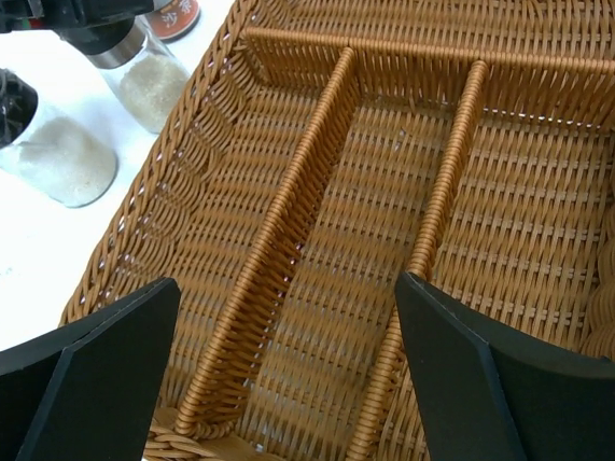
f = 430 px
Q1. From this vantage point, how far off is the point at x=572, y=201?
A) 49.2 centimeters
B) 25.5 centimeters
A1. B

Q2. I want to know how far the point at x=35, y=446 is from the camera.
A) 6.7 centimeters
B) 12.6 centimeters
C) 23.4 centimeters
D) 43.5 centimeters
A2. A

Q3. How far off is the point at x=153, y=41 from whoever took this picture?
A) 15.6 centimeters
B) 31.6 centimeters
C) 64.1 centimeters
A3. B

Q4. I want to know how far the point at x=310, y=59 is from the camera.
A) 20.3 centimeters
B) 13.5 centimeters
C) 30.6 centimeters
A4. C

Q5. Find the distance between the point at x=462, y=56 and the camera.
A) 16.1 centimeters
B) 25.3 centimeters
C) 39.7 centimeters
D) 10.2 centimeters
A5. B

Q6. Give me the range from the camera to the point at x=362, y=196.
A) 14.8 centimeters
B) 29.3 centimeters
C) 7.5 centimeters
A6. B

Q7. Can you measure the point at x=462, y=56 to the point at x=362, y=196?
A) 10.5 centimeters
B) 15.0 centimeters
C) 7.4 centimeters
A7. A

Q8. how far away is the point at x=309, y=50 from the camera in this shot
A) 5.3 centimeters
B) 16.8 centimeters
C) 29.8 centimeters
D) 9.5 centimeters
A8. C

